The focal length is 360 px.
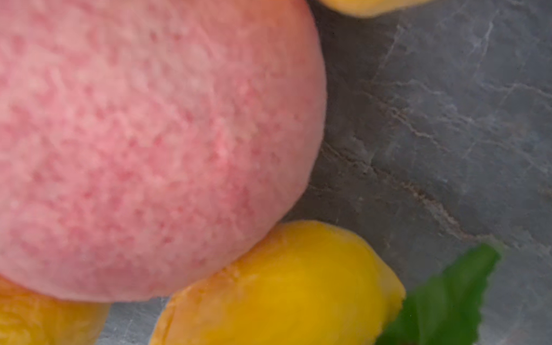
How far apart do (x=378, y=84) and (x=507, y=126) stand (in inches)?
1.52

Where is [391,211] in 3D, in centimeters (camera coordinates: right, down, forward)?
(3.7, 1.2, 11.4)

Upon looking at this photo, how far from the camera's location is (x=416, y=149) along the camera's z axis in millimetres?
109

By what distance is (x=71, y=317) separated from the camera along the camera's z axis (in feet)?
0.309

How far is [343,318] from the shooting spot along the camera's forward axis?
0.076 m

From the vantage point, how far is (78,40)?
0.176 ft

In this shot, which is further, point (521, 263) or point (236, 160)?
point (521, 263)

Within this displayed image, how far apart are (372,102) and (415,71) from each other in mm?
14

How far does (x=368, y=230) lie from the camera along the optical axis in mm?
117

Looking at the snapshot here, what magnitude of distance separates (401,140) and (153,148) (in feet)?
0.252

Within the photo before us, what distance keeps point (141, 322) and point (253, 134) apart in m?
0.108

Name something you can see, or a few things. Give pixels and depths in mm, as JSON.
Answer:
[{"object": "leafed yellow peach", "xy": [261, 337], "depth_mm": 74}]

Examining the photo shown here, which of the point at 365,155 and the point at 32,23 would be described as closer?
the point at 32,23

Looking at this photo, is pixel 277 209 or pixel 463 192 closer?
pixel 277 209

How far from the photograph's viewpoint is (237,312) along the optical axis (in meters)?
0.077

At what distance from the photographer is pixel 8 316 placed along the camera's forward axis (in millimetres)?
84

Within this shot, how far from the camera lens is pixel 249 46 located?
0.061 metres

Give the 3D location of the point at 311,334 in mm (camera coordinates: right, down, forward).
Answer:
(8, 32, 73)
